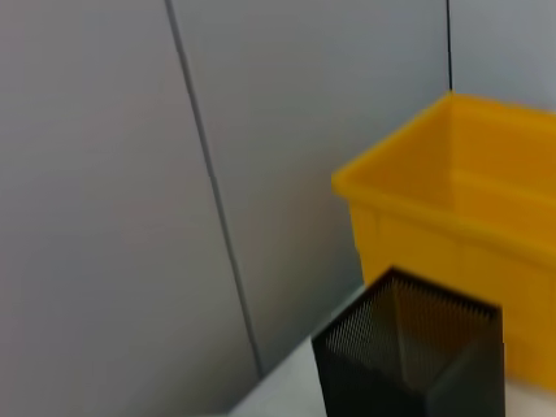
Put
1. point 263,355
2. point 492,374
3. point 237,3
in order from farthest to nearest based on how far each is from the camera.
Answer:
point 263,355 → point 237,3 → point 492,374

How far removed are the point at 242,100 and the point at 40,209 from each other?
0.543 feet

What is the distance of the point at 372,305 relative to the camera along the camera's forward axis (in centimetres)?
43.2

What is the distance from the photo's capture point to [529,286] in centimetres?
43.8

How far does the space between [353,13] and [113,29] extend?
0.26 metres

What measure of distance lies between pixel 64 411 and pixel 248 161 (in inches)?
7.78

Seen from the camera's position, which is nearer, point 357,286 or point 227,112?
point 227,112

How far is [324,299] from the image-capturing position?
0.65 m

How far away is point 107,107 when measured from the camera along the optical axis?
42.9 cm

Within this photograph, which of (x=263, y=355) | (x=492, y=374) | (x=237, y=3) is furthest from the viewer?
(x=263, y=355)

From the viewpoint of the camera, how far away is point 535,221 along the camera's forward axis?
1.847 feet

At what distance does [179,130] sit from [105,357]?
0.461ft

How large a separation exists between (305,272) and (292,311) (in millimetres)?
33

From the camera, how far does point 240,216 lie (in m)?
0.54

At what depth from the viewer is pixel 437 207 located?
1.948 feet

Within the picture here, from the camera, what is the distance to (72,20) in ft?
1.32

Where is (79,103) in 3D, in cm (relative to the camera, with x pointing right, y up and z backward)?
(-10.0, 5.3, -41.4)

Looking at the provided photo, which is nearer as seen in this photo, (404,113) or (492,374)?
(492,374)

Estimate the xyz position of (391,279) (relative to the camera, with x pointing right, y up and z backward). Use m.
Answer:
(0.064, -0.040, -0.440)

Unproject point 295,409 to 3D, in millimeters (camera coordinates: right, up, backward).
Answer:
(11, -130, -507)

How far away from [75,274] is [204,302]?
0.11 m

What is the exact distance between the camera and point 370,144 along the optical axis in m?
0.68
